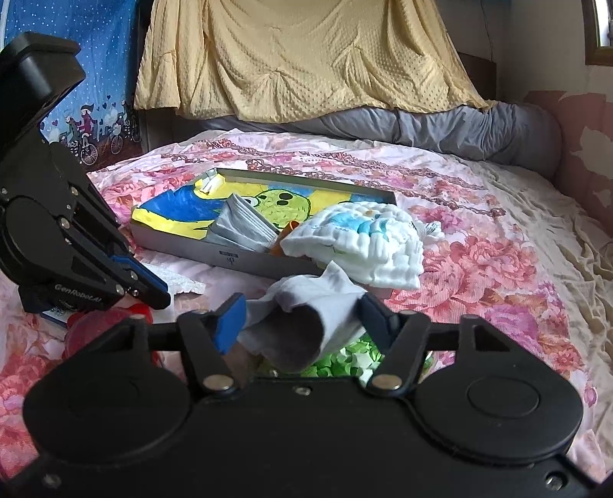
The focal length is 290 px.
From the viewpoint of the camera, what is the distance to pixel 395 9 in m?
1.018

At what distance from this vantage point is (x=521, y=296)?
28.2 cm

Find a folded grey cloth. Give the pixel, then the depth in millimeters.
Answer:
(241,226), 298 millimeters

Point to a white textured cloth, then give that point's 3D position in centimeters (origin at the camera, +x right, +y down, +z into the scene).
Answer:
[180, 282], at (-13.1, 4.3, 27.1)

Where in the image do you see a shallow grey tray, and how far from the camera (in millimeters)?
[245, 262], 286 millimeters

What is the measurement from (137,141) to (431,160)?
4.617 ft

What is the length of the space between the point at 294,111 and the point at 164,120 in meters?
0.865

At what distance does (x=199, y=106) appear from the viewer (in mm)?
1109

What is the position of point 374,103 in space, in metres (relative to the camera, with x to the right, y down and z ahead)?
(0.233, -0.488, 0.928)

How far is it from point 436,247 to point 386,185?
0.242 m

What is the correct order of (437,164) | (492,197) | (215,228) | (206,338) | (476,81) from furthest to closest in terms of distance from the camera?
(476,81) > (437,164) > (492,197) > (215,228) > (206,338)

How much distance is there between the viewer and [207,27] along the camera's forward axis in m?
1.078

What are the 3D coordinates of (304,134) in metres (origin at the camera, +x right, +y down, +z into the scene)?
(-0.017, -0.389, 1.014)

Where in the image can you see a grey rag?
[303,310]

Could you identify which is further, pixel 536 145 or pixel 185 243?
pixel 536 145

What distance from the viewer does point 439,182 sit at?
62.2cm

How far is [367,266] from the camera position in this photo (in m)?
0.206

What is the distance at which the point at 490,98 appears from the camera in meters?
1.292

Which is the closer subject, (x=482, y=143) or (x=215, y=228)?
(x=215, y=228)

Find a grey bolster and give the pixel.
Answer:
[441, 130]

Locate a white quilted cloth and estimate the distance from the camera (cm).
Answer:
(364, 245), 20.6 cm

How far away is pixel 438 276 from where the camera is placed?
313 mm

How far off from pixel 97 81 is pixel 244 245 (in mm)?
1316
